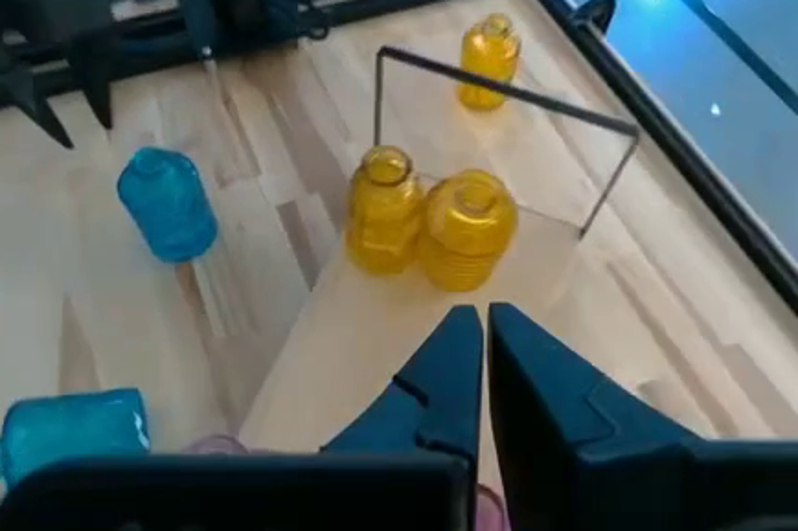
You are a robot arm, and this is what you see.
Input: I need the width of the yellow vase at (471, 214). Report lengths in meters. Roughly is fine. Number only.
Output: 0.06
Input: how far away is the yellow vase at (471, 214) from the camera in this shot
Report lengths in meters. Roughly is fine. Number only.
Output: 0.42
